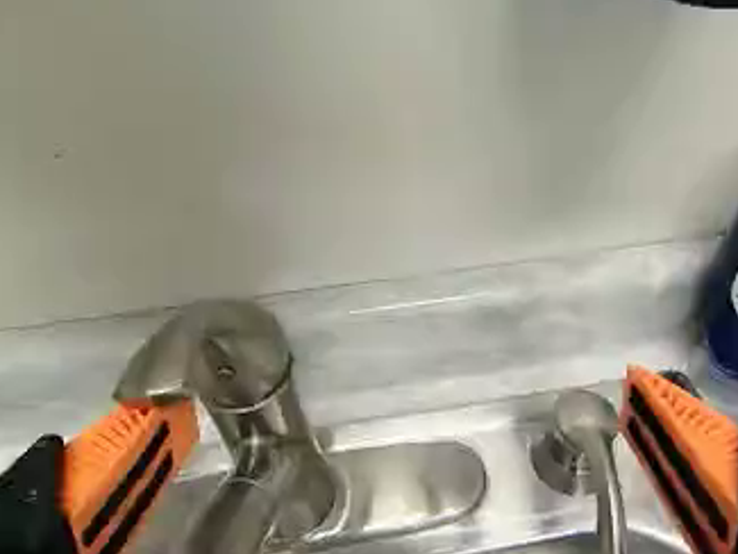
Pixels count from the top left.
Q1. Would you say the surface at (350,169) lies more than 500 millimeters from where the camera is?
(1) Yes
(2) No
A1. 2

Q2. Compute the norm of the vector from the surface at (437,552) to the surface at (695,362).
(1) 992 millimeters
(2) 255 millimeters
(3) 503 millimeters
A2. 2

Q3. What distance is there between the surface at (350,169) and the surface at (101,60)?
(1) 67 millimeters
(2) 135 millimeters
A3. 2

